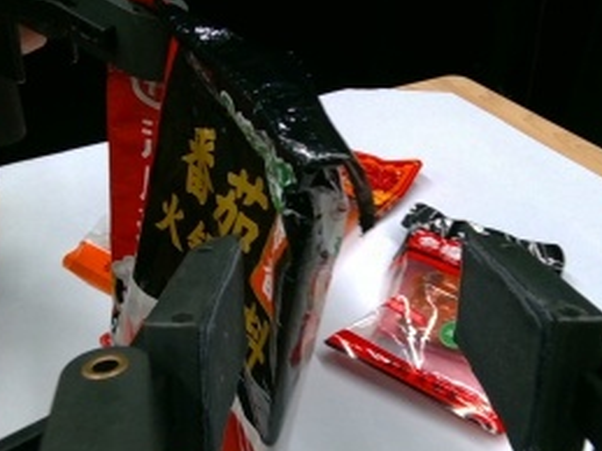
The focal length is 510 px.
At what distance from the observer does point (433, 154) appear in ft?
1.622

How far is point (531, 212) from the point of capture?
414 mm

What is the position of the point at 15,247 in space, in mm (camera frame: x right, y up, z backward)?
(-226, -18, -403)

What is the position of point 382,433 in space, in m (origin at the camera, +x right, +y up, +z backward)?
(0.044, -0.111, -0.266)

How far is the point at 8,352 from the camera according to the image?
0.320 metres

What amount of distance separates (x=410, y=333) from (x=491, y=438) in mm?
71

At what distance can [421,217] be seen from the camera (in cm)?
38.5

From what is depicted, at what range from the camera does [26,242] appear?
1.332 ft

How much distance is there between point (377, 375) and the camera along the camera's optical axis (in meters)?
0.295

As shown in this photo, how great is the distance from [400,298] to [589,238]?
18.2cm

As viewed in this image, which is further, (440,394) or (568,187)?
(568,187)

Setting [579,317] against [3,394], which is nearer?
[579,317]

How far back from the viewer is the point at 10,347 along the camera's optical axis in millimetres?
324

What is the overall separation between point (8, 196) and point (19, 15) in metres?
0.338

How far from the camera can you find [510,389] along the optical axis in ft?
0.267

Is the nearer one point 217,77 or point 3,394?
point 217,77

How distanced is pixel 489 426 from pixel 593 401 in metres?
0.213

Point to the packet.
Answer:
(224, 224)
